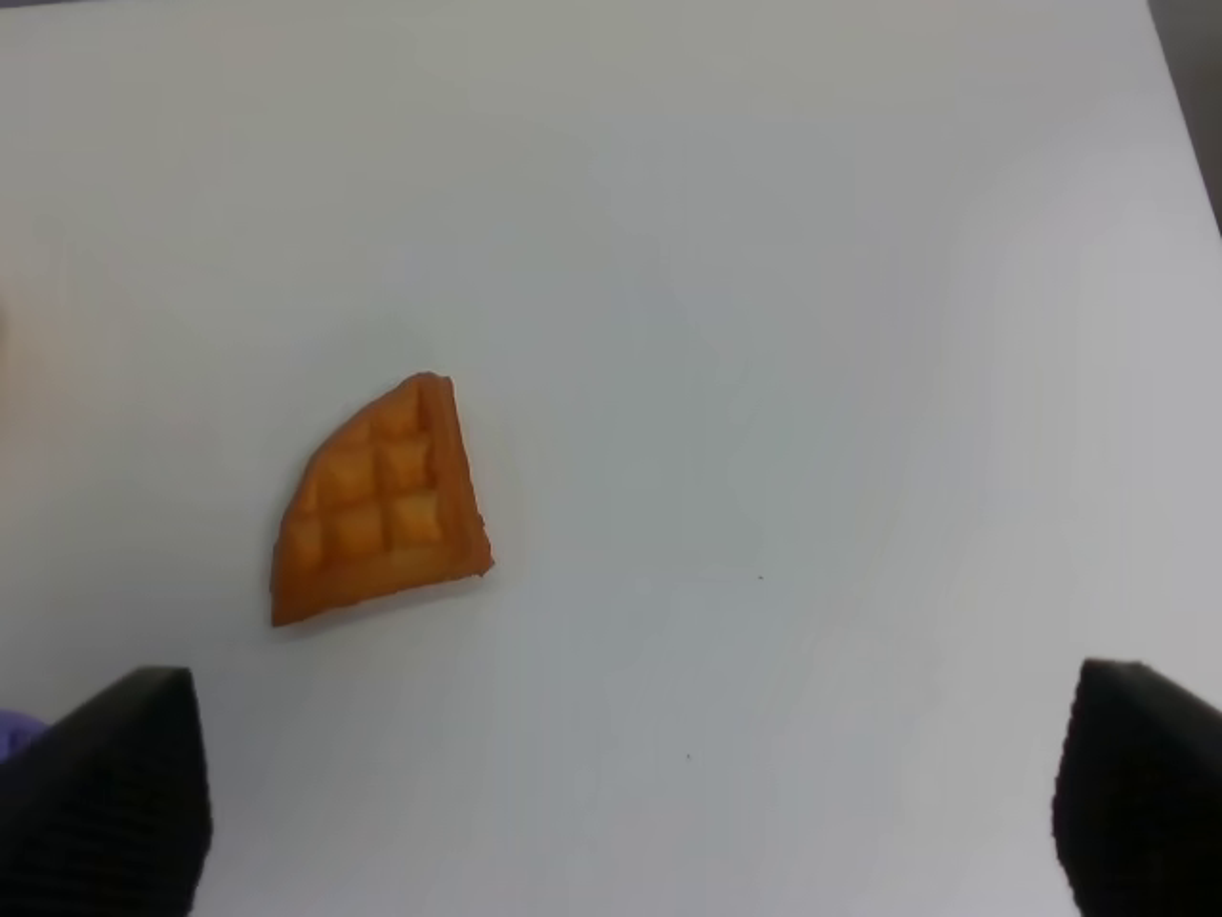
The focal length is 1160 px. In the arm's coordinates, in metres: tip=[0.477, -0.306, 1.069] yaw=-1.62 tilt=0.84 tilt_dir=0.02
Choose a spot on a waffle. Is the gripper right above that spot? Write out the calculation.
Waffle: pixel (379, 505)
Where the gripper would land: below the image
Gap right in the image ≈ -0.106 m
Gap up in the image ≈ 0.150 m
Image right, in the arm's axes = (cos(yaw), sin(yaw)) = (cos(-1.62), sin(-1.62)) = (-0.049, -0.999)
Image up, in the arm's axes = (-sin(yaw), cos(yaw)) = (0.999, -0.049)
Move = gap right * image right + gap up * image up = -0.106 * (-0.049, -0.999) + 0.150 * (0.999, -0.049) = (0.155, 0.099) m
New position = tip + move = (0.477, -0.306) + (0.155, 0.099) = (0.632, -0.207) m
Length of the move = sqrt(0.155^2 + 0.099^2) = 0.184 m
Lined up (within 0.02 m)? 0.184 >= 0.02, so no
